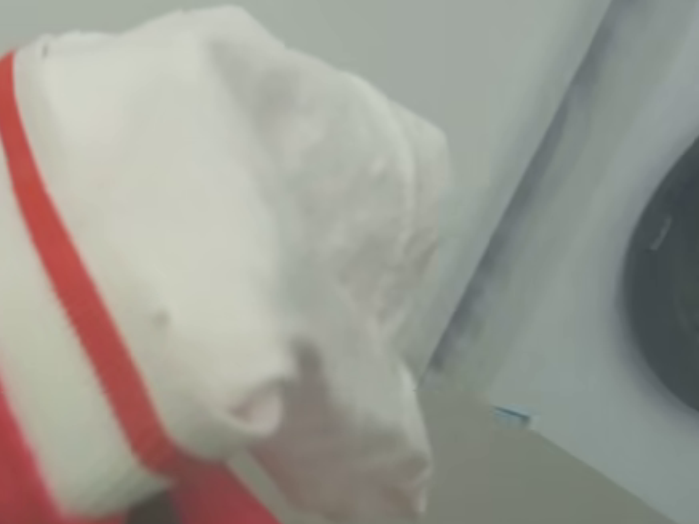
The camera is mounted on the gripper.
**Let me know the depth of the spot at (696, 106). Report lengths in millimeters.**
The camera is 982 mm from the spot at (696, 106).

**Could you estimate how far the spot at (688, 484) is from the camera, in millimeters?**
About 1207 mm from the camera.

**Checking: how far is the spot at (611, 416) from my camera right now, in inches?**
Roughly 44.7 in from the viewpoint.

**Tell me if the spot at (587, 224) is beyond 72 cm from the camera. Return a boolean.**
true

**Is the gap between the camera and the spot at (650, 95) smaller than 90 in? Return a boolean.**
true

